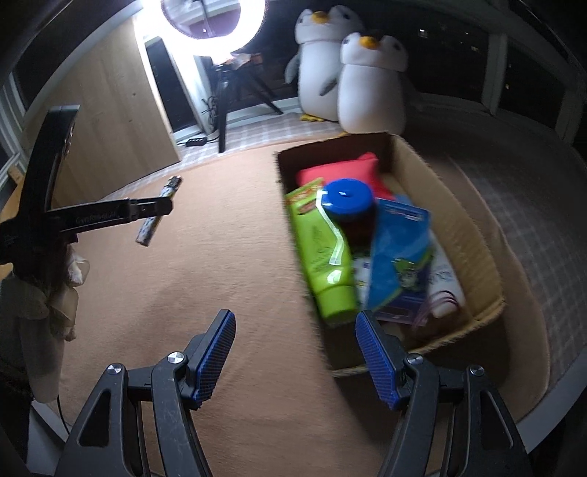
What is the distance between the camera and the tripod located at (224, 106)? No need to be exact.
37 cm

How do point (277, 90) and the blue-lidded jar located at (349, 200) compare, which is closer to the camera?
the blue-lidded jar located at (349, 200)

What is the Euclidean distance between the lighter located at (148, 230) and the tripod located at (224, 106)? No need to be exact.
33 cm

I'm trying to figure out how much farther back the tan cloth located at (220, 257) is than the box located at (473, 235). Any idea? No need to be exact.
11 cm

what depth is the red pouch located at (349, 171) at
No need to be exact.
23 cm

